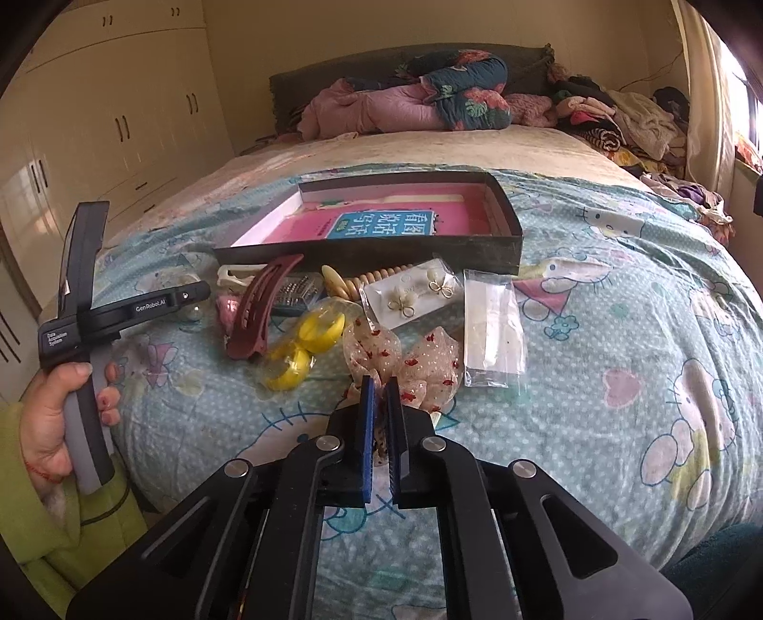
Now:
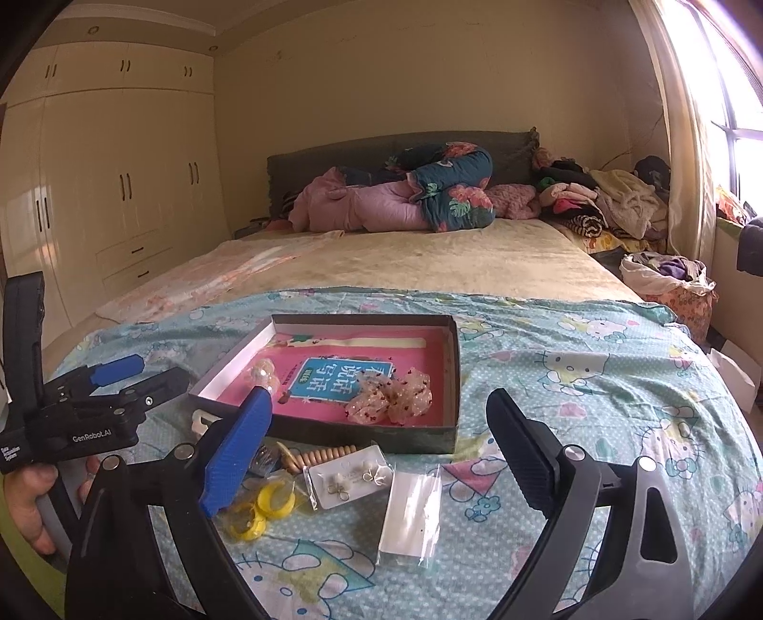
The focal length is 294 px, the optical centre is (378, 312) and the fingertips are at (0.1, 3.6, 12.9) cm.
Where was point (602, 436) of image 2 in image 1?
[654, 280]
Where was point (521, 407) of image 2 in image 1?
[573, 245]
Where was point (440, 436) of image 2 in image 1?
[506, 248]
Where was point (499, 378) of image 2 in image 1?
[544, 225]
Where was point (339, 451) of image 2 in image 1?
[395, 269]
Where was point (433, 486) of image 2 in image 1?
[509, 296]
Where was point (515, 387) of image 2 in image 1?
[562, 231]
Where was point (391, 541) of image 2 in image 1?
[477, 354]
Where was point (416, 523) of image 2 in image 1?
[502, 332]
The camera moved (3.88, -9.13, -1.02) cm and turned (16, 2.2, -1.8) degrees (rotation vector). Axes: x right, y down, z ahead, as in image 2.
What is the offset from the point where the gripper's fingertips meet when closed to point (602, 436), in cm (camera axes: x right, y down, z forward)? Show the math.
Match in image 1: (654, 280)
Lens distortion: too large to triangulate
Estimated depth ≈ 20.7 cm
Right of the camera ≈ 22.0 cm
Down from the camera ≈ 12.2 cm
Offset = (right, down, depth) - fingertips = (22.0, 12.2, 20.7) - (0.1, 3.6, 12.9) = (21.9, 8.6, 7.8) cm
Between the fingers? no
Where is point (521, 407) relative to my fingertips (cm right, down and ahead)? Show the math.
Match in image 1: (573, 245)
Lens distortion: too large to triangulate
Estimated depth ≈ 27.2 cm
Right of the camera ≈ 15.1 cm
Down from the camera ≈ 10.0 cm
Offset = (right, down, depth) - fingertips = (15.1, 10.0, 27.2) - (0.1, 3.6, 12.9) = (15.0, 6.4, 14.3) cm
Between the fingers? no
